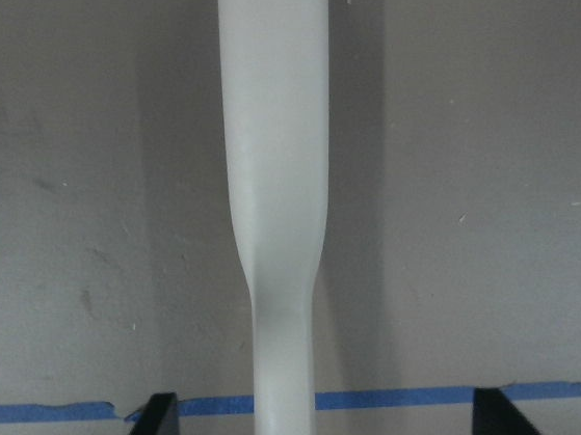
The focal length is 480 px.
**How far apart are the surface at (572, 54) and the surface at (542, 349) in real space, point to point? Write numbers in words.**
Fifteen centimetres.

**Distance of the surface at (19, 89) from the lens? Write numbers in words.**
Twenty-two centimetres.

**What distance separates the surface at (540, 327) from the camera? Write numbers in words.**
Twenty-five centimetres.

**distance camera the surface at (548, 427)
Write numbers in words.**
Twenty-six centimetres.

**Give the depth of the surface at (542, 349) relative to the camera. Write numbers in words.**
Twenty-six centimetres.

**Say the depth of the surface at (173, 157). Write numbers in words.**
Twenty-three centimetres.

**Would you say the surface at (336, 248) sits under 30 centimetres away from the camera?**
Yes.

